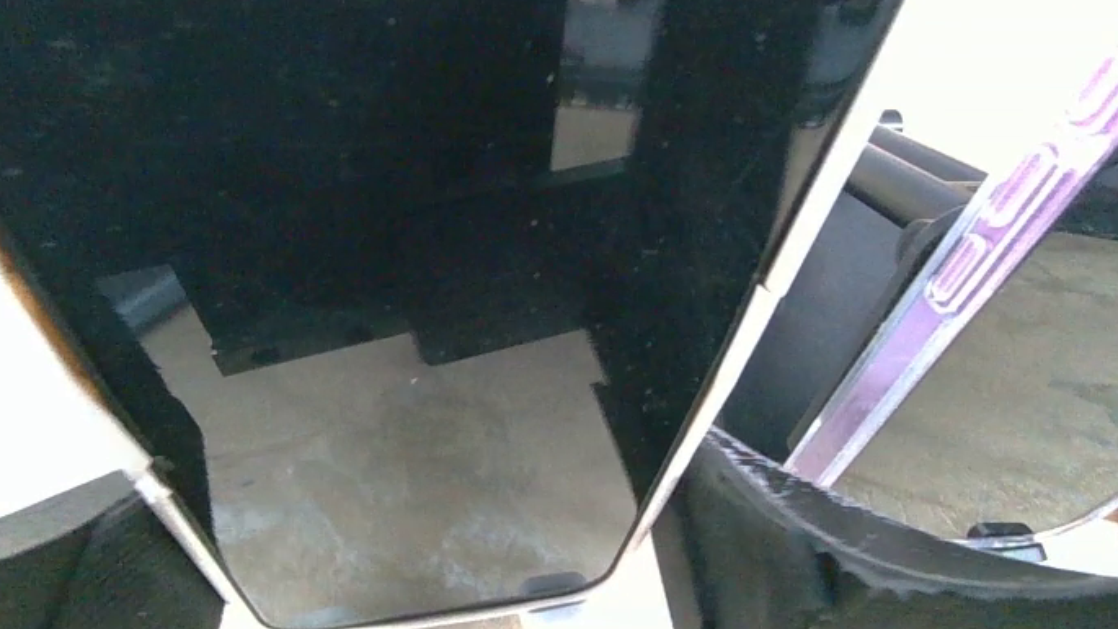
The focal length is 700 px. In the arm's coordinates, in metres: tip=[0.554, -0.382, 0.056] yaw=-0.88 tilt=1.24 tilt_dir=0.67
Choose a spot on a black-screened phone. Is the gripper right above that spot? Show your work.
Black-screened phone: pixel (335, 226)
Spot straight below the gripper: (461, 418)
Offset right in the picture: about -0.012 m
Offset up in the picture: about -0.004 m
Picture right, in the arm's axes = (cos(yaw), sin(yaw)) = (cos(-0.88), sin(-0.88)) = (0.637, -0.771)
Picture up, in the arm's axes = (-sin(yaw), cos(yaw)) = (0.771, 0.637)
Move = offset right * picture right + offset up * picture up = -0.012 * (0.637, -0.771) + (-0.004) * (0.771, 0.637) = (-0.011, 0.007) m
Target = tip + move = (0.554, -0.382) + (-0.011, 0.007) = (0.543, -0.375) m
Distance to move = sqrt((-0.011)^2 + 0.007^2) = 0.013 m
Lined up (within 0.02 m)? 0.013 < 0.02, so yes
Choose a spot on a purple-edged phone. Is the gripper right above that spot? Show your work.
Purple-edged phone: pixel (1020, 203)
Spot straight below the gripper: (461, 418)
Offset right in the picture: about 0.067 m
Offset up in the picture: about 0.008 m
Picture right, in the arm's axes = (cos(yaw), sin(yaw)) = (cos(-0.88), sin(-0.88)) = (0.637, -0.771)
Picture up, in the arm's axes = (-sin(yaw), cos(yaw)) = (0.771, 0.637)
Move = offset right * picture right + offset up * picture up = 0.067 * (0.637, -0.771) + 0.008 * (0.771, 0.637) = (0.049, -0.047) m
Target = tip + move = (0.554, -0.382) + (0.049, -0.047) = (0.603, -0.429) m
Distance to move = sqrt(0.049^2 + (-0.047)^2) = 0.068 m
Lined up (within 0.02 m)? 0.068 >= 0.02, so no
